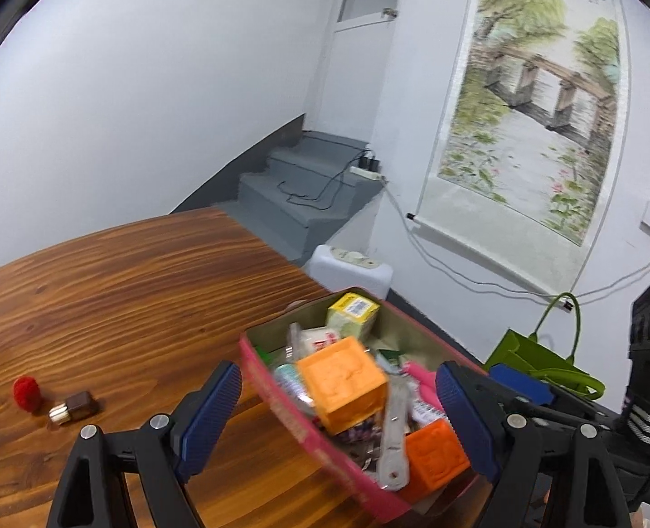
Operator: In the actual world, the wooden table at (120, 294) is how far from the yellow box at (352, 315)?
Robot: Roughly 14.2 in
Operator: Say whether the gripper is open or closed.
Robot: The gripper is open, with its two jaws spread wide apart.
Operator: Which is farther out, the smaller at (434, 459) or the pink-walled container at (283, 410)?
Robot: The pink-walled container
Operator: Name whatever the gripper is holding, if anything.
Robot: Nothing
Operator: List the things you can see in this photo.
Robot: There is a wooden table, a pink-walled box of small items including orange blocks and a yellow box, a small brown item with a red fuzzy tip, a green bag, a white bin, grey stairs, cables and a landscape painting on the wall.
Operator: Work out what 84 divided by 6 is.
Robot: 84 divided by 6 is 14.
